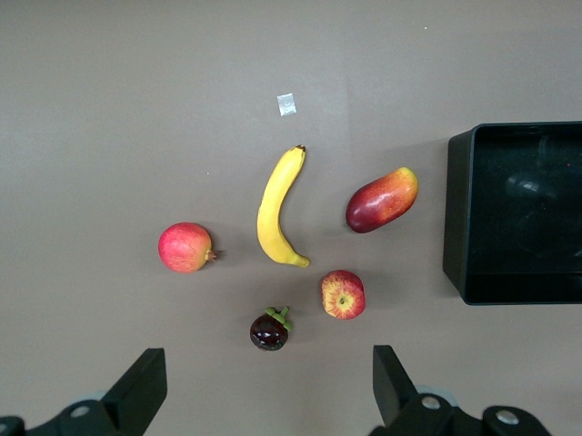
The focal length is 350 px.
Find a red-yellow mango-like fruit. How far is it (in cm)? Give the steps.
Location: (381, 200)
Edges: (347, 219), (418, 182)
Size in pixels = √((418 − 347)² + (219 − 182)²) = 80 px
Real size ≈ 11.3 cm
Distance = focal length × real size ÷ size in pixels = 350 × 11.3 ÷ 80 = 49.4 cm
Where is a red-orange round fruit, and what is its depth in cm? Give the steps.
Location: (185, 248)
Edges: (159, 255), (211, 240)
Size in pixels = √((211 − 159)² + (255 − 240)²) = 54 px
Real size ≈ 7.9 cm
Distance = focal length × real size ÷ size in pixels = 350 × 7.9 ÷ 54 = 51.2 cm
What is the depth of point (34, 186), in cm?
57.1
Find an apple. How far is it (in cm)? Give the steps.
Location: (343, 293)
Edges: (343, 271), (343, 319)
Size in pixels = 319 − 271 = 48 px
Real size ≈ 7.1 cm
Distance = focal length × real size ÷ size in pixels = 350 × 7.1 ÷ 48 = 51.8 cm
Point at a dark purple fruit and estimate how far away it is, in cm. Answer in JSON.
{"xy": [269, 331], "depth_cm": 54.8}
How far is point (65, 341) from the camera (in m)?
0.621
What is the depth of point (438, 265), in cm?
56.7
